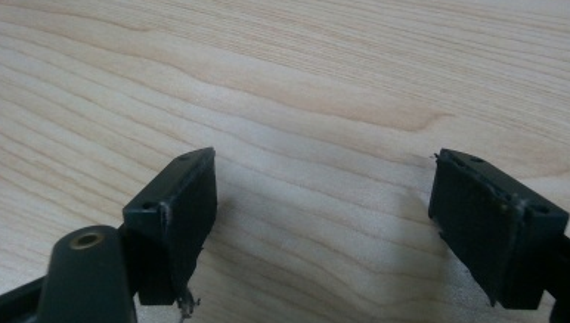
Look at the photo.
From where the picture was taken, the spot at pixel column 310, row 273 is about 3.8 in away.
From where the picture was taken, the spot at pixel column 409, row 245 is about 3.9 in away.
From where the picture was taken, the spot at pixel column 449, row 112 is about 4.8 in away.
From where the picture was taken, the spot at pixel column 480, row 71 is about 5.2 in away.
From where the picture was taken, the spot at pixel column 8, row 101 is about 5.2 in away.
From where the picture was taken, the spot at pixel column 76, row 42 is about 5.7 in away.
